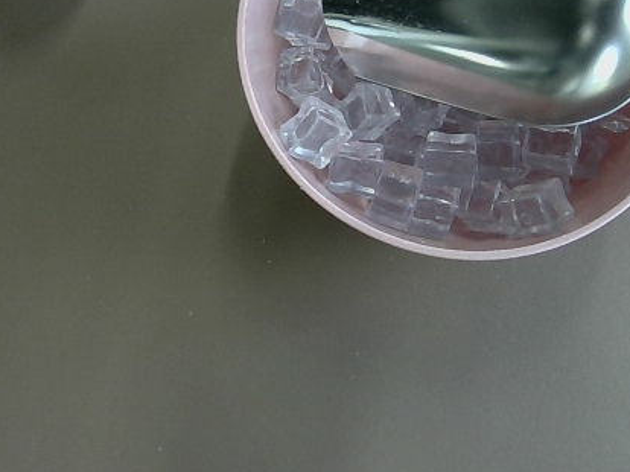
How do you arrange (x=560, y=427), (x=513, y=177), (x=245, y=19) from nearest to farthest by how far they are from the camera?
(x=245, y=19) < (x=513, y=177) < (x=560, y=427)

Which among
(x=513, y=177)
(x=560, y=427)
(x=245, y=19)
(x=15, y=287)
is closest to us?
(x=245, y=19)

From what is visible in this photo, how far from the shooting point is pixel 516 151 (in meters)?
0.325

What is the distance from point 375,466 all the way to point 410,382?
0.045 m

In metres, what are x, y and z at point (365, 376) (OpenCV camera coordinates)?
(0.027, 0.073, 0.371)

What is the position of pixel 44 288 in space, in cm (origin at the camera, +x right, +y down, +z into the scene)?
(-14.4, 2.8, 38.7)

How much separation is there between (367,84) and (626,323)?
0.612ft

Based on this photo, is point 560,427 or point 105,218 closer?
point 560,427

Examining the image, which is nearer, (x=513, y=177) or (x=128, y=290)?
(x=513, y=177)

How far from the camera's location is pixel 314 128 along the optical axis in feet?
1.060

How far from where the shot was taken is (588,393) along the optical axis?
363 mm

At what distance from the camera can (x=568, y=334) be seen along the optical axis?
36.8cm

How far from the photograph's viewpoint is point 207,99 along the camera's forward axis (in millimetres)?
398

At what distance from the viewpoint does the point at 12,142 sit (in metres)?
0.400

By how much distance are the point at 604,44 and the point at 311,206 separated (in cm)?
17.4

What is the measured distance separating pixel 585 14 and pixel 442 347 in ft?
0.597

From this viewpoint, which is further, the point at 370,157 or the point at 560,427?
the point at 560,427

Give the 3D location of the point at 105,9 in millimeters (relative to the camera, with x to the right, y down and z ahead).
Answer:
(-122, -132, 409)

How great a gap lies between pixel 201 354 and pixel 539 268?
185 millimetres

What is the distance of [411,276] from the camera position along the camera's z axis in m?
0.377

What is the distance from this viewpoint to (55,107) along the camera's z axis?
1.318 ft

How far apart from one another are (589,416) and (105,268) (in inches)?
10.44

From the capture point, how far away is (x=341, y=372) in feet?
1.221
